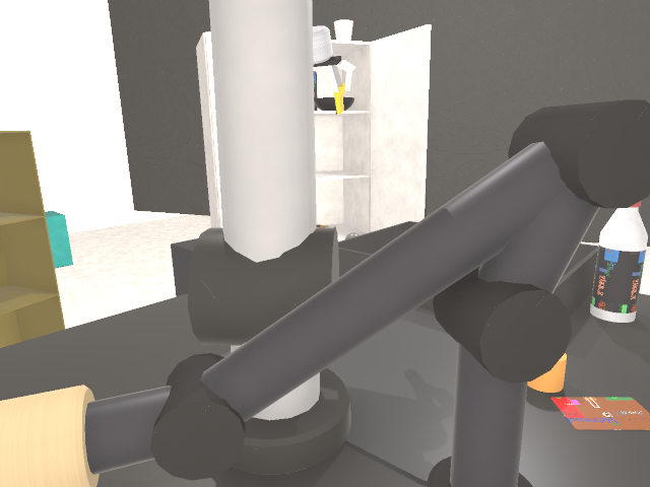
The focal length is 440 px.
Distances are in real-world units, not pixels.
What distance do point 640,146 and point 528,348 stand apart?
126 millimetres

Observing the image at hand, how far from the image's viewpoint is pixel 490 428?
0.918 feet

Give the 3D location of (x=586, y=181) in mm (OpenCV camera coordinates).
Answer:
(140, -33, 237)

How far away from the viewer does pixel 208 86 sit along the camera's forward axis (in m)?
1.485

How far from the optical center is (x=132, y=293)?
8.711 ft

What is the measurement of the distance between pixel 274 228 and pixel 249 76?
0.116 m

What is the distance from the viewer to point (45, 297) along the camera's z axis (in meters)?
1.705

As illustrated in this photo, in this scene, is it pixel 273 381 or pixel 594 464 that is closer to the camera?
pixel 273 381

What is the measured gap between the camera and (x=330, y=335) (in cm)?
27.4

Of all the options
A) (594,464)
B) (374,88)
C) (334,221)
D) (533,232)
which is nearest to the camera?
(533,232)

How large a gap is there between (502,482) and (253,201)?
0.262m

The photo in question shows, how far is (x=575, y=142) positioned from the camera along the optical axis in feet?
0.774

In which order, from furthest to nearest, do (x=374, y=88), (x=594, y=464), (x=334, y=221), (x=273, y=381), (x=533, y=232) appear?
(x=334, y=221) → (x=374, y=88) → (x=594, y=464) → (x=273, y=381) → (x=533, y=232)

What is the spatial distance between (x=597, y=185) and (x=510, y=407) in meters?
0.142

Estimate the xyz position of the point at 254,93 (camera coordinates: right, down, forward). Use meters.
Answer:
(-0.053, -0.113, 0.333)

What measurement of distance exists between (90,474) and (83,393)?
0.049 meters

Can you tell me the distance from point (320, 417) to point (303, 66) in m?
0.297

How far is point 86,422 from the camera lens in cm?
27.3

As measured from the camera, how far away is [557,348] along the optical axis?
260mm

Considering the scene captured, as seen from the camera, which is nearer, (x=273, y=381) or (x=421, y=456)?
(x=273, y=381)

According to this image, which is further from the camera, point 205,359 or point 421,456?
point 421,456

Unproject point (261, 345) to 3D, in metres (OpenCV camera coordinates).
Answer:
(-0.041, 0.066, 0.287)

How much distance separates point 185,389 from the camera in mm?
290
